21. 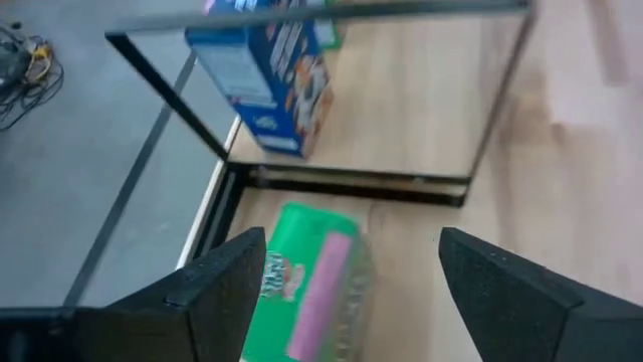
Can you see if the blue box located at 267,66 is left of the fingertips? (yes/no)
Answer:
Yes
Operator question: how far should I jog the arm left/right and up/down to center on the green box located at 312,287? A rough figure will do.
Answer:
0.02 metres to the left, 0.03 metres down
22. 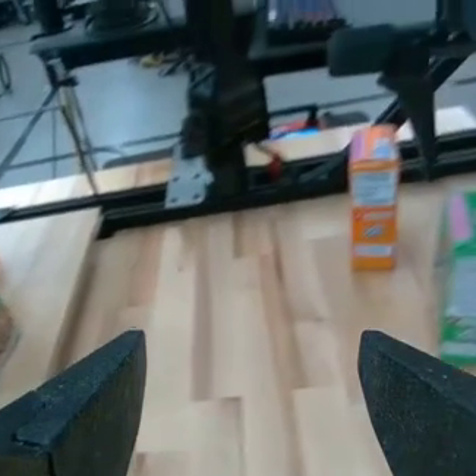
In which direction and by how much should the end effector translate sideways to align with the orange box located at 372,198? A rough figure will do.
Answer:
0.14 metres to the right
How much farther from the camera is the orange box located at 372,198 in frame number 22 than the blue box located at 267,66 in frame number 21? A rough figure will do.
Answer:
0.25 metres
